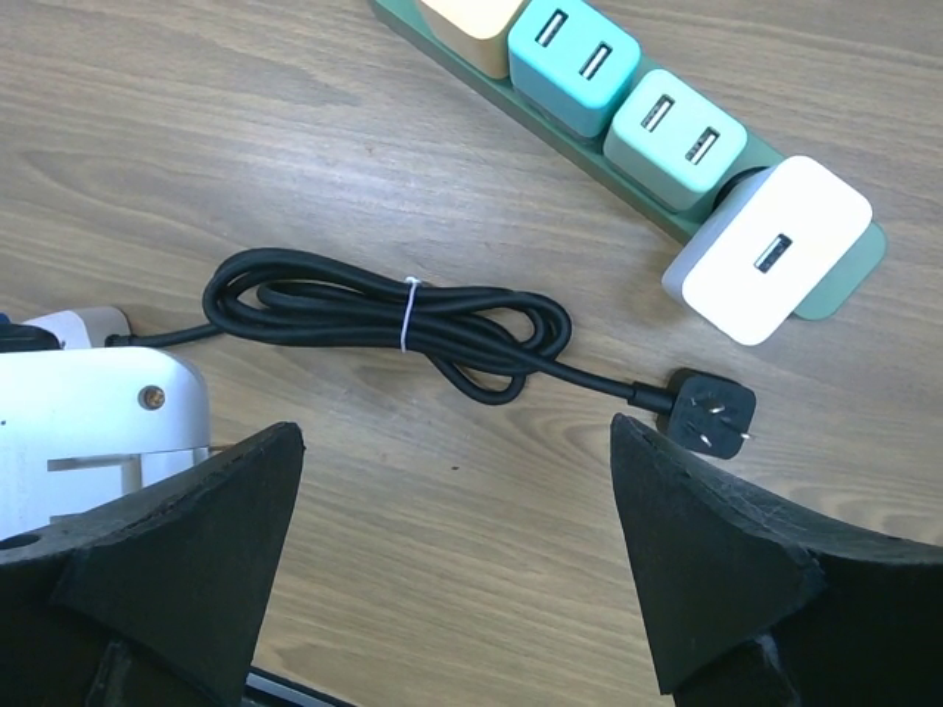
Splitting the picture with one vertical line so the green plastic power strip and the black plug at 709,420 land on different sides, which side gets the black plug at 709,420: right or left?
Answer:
right
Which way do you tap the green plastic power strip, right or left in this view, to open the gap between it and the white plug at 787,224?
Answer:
left
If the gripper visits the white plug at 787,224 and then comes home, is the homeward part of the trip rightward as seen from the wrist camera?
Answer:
no
